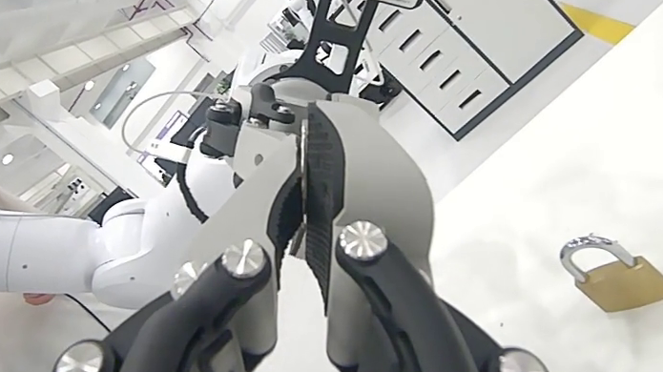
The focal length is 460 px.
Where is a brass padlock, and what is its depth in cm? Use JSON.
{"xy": [621, 284], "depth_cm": 26.7}
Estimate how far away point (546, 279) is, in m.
0.338
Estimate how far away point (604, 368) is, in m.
0.256
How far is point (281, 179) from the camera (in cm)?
11.2
